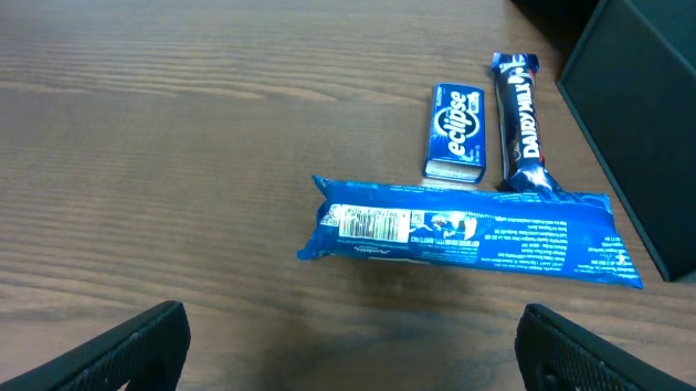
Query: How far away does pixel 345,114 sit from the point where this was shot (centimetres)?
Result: 29.1 cm.
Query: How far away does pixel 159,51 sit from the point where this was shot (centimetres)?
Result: 34.9 cm.
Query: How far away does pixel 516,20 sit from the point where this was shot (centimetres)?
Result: 36.6 cm.
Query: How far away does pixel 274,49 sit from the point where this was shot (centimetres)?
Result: 34.5 cm.
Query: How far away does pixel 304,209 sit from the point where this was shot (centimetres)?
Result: 23.9 cm.
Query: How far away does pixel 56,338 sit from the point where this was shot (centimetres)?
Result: 19.6 cm.
